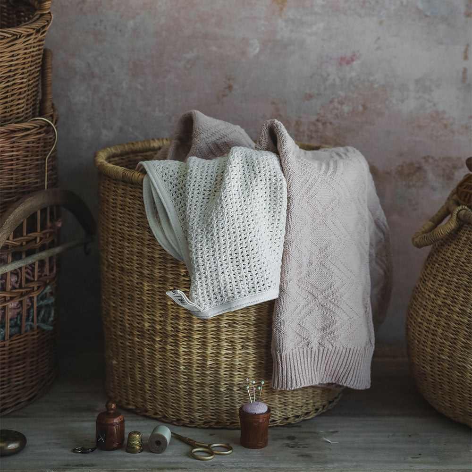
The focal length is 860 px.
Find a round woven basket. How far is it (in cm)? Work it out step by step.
Position in the image: (165, 330)
Endpoints: (95, 160), (239, 425)
Apparent span = sqrt((239 - 95)**2 + (425 - 160)**2) = 302 px
Actual span ~ 33.5 cm
Depth = focal length * actual span / apparent span = 860 * 33.5 / 302 = 95.4 cm
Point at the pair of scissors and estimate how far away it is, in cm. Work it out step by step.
Position in the image: (204, 448)
Endpoints: (172, 435), (230, 453)
Apparent span = sqrt((230 - 172)**2 + (453 - 435)**2) = 61 px
Actual span ~ 6.4 cm
Depth = focal length * actual span / apparent span = 860 * 6.4 / 61 = 90.2 cm
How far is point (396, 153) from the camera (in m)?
1.186
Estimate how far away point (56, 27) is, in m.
1.140
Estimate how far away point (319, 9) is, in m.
1.148
